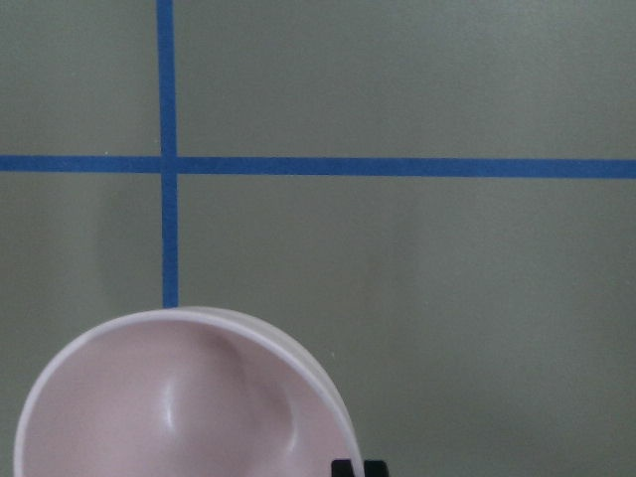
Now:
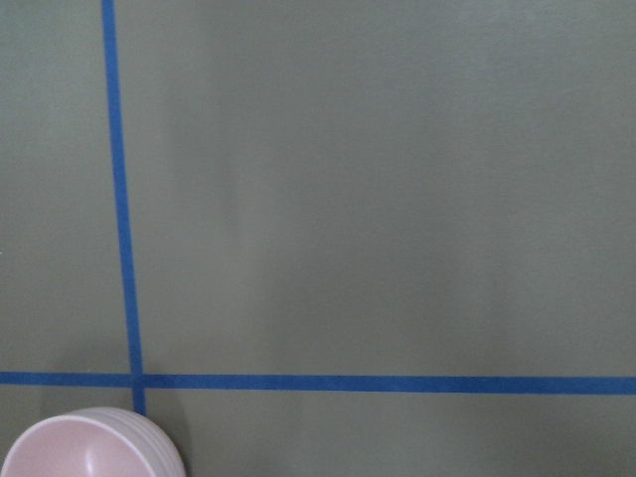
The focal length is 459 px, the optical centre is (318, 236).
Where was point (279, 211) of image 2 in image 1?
out of view
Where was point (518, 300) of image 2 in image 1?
[623, 77]
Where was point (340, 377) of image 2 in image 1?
[414, 161]
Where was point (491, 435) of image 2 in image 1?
[576, 227]
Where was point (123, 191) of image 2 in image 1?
out of view
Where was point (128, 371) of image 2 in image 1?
[159, 152]
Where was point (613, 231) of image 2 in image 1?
out of view
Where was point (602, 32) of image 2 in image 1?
out of view
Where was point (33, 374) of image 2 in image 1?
[30, 157]
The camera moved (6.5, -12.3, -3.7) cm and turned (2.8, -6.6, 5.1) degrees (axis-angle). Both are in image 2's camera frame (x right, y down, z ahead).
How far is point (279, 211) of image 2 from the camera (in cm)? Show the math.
Same point in image 1: out of view, so can't triangulate
Depth ≈ 29.0 cm
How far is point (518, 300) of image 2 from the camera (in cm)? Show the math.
Same point in image 1: (623, 77)
Lens distortion: small
Without the rotation = (623, 77) rotated by (-2.8, 6.6, -5.1) degrees = (683, 59)
Shift in y = 59 − 300 = -241 px
Pixels from centre = 59 − 236 = -177 px
Depth = (focal length × move down − pixels from centre × move ahead) ÷ shift = (459 × (-12.3) − (-177) × (-3.7)) ÷ (-241) = (-5645.7 − 654.9) ÷ (-241) = -6300.6 ÷ (-241) = 26.1 cm
